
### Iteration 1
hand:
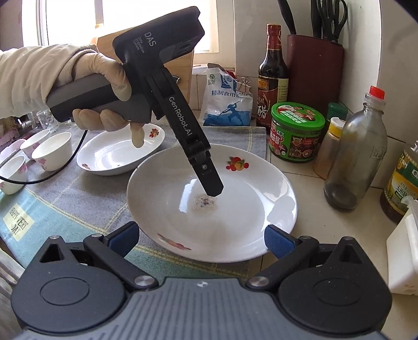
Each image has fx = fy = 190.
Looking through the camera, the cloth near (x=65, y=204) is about 10.9 inches away.
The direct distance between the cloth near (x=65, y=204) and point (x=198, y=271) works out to 10.0 inches.
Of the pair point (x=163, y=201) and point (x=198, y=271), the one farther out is point (x=163, y=201).

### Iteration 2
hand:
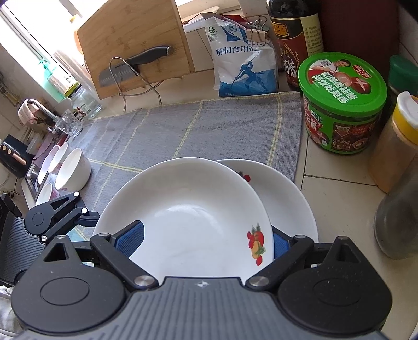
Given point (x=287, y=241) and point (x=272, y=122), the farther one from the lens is point (x=272, y=122).
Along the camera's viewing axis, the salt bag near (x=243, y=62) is 10.1 inches out.
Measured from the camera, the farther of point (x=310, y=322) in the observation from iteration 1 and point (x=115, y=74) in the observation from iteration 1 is point (x=115, y=74) in the observation from iteration 1.
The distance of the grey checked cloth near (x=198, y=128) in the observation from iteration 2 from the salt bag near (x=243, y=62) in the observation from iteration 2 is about 5.1 inches.
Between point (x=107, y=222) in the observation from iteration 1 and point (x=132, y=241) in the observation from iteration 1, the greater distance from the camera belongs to point (x=107, y=222) in the observation from iteration 1.
